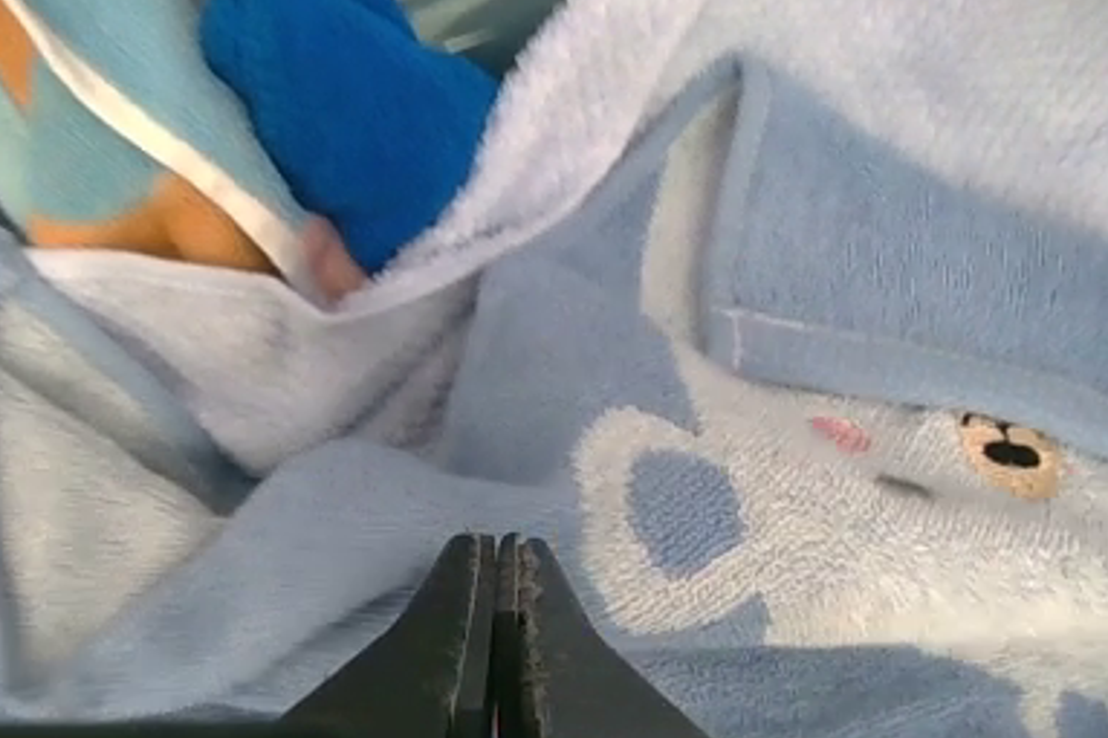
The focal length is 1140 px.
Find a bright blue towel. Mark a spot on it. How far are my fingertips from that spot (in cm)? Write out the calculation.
Where the fingertips would meet: at (495, 563), depth ≈ 14.9 cm
Bright blue towel: at (368, 117), depth ≈ 22.6 cm
Forward = object depth - fingertip depth = 22.6 - 14.9 = 7.7 cm
Right of the fingertips ≈ -2.7 cm
Down from the fingertips ≈ -8.0 cm
Straight-line distance = √(forward² + right² + down²) = √(7.7² + (-2.7)² + (-8.0)²) = 11.4 cm
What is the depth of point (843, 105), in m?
0.255
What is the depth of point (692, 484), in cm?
23.0
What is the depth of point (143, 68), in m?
0.216
